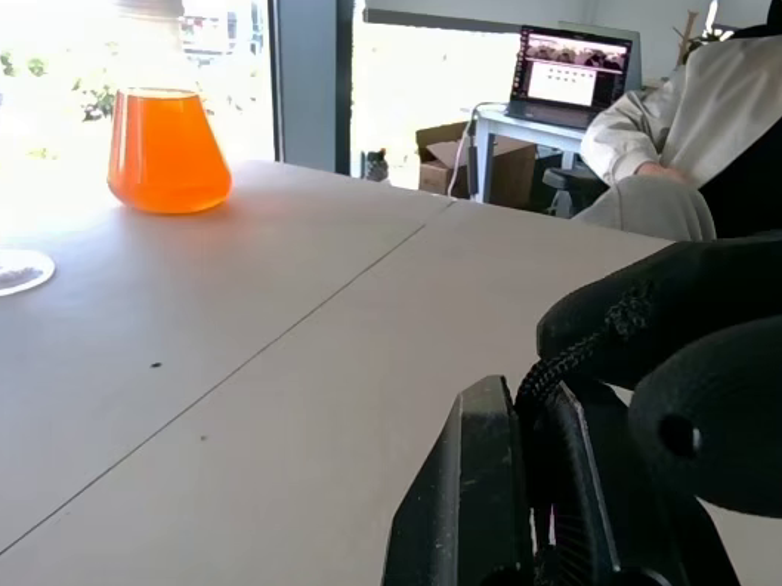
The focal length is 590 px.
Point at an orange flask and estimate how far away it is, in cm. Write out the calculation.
Pixel: (169, 167)
Edges: (170, 91), (170, 212)
Apparent span = 212 - 91 = 121 px
Real span ≈ 9.9 cm
Depth = focal length × real span / apparent span = 590 × 9.9 / 121 = 48.3 cm
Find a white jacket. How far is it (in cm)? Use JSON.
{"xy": [736, 86], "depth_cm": 96.8}
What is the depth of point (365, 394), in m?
0.31
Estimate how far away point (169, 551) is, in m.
0.21
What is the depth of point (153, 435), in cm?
26.7
